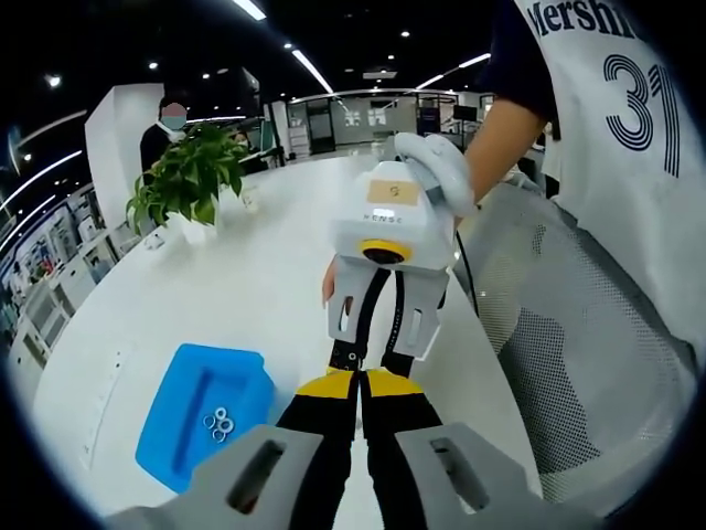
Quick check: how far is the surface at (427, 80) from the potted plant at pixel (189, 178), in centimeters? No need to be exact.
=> I get 635 centimeters.
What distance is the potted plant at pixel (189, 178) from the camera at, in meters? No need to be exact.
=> 0.40 meters, roughly.
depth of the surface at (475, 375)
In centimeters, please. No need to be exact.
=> Close to 21 centimeters.
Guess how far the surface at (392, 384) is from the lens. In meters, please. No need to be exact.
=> 0.10 meters, roughly.
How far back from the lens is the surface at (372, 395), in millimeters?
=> About 84 millimeters.
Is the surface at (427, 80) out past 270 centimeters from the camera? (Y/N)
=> Y
